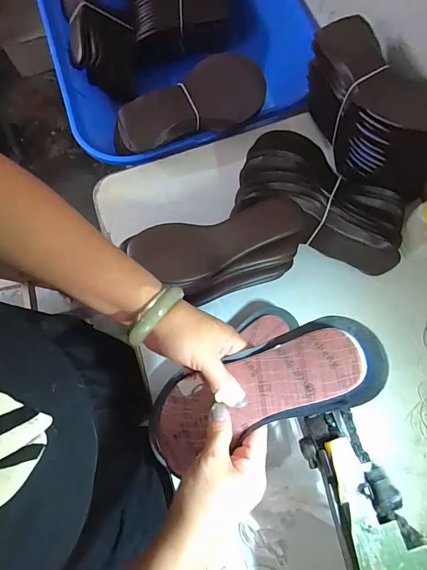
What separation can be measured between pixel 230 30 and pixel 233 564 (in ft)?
3.400

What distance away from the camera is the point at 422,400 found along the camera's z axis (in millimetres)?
528

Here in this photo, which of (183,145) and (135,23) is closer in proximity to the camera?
(183,145)

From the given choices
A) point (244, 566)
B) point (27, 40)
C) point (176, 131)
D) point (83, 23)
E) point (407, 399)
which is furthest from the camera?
point (27, 40)

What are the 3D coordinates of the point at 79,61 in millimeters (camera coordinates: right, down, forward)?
(-290, -484, 794)

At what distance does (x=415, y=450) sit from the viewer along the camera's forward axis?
512 millimetres

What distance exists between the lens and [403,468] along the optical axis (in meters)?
0.509

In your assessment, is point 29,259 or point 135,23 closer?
point 29,259

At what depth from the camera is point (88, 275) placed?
33.5 cm

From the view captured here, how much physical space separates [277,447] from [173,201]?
43.1cm

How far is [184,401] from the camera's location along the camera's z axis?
38.5 cm

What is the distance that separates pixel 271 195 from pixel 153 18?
607mm

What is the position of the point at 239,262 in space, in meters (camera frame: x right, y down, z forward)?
(0.035, -0.030, 0.500)

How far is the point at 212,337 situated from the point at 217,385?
46 millimetres

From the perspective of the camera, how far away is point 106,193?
0.648 meters

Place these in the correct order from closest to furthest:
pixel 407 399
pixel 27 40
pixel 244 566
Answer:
pixel 244 566, pixel 407 399, pixel 27 40

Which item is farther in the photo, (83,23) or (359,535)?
(83,23)

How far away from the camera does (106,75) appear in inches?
32.33

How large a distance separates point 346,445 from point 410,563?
0.105m

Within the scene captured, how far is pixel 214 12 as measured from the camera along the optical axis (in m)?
0.829

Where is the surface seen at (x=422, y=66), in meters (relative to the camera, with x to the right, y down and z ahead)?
(0.310, -0.325, 0.543)

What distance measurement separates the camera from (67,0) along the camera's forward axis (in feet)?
2.695

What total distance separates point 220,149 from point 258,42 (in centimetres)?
41.6
